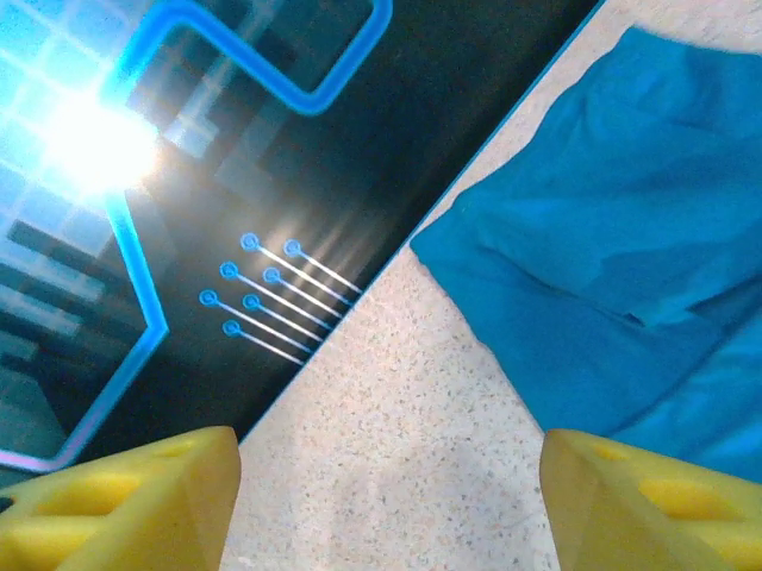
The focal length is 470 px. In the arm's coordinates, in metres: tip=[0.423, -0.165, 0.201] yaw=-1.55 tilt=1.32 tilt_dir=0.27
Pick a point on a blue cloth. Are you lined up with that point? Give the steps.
Blue cloth: pixel (599, 262)
Spot straight below the gripper: below the picture
Offset right in the picture ≈ 0.017 m
Offset up in the picture ≈ 0.167 m
Picture right, in the arm's axes = (cos(yaw), sin(yaw)) = (cos(-1.55), sin(-1.55)) = (0.021, -1.000)
Picture up, in the arm's axes = (-sin(yaw), cos(yaw)) = (1.000, 0.021)
Move = offset right · picture right + offset up · picture up = 0.017 · (0.021, -1.000) + 0.167 · (1.000, 0.021) = (0.167, -0.013) m
New position = tip + move = (0.423, -0.165) + (0.167, -0.013) = (0.590, -0.178) m
Length of the move = √(0.167² + (-0.013)²) = 0.168 m
Lined up (within 0.02 m)? 0.168 ≥ 0.02, so no
